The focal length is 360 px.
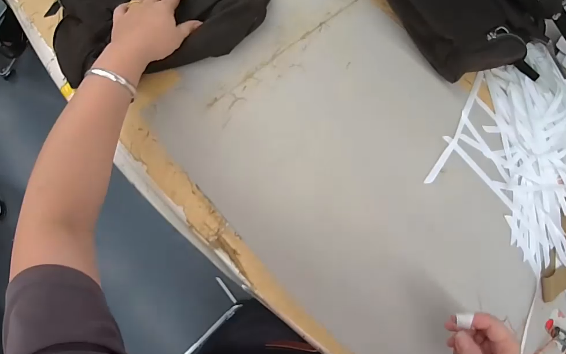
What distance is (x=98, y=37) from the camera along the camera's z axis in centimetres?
37.8

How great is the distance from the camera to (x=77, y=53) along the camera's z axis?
39.2 centimetres

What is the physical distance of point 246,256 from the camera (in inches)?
15.08

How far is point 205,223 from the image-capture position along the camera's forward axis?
0.388 meters

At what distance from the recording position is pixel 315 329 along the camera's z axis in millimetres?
358

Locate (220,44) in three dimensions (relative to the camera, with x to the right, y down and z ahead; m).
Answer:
(-0.079, -0.166, 0.424)

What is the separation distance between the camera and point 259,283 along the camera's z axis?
37.4 centimetres

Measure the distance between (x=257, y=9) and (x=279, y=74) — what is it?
0.089 m

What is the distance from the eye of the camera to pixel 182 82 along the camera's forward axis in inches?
17.06

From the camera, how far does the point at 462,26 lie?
1.174 ft

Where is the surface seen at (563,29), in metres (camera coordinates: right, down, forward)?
(0.337, -0.167, 0.301)

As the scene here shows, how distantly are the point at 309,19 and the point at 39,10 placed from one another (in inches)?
18.05

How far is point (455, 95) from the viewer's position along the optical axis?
17.96 inches

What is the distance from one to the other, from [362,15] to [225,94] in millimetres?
233

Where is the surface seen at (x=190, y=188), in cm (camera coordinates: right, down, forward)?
(-10.6, 1.4, 40.0)
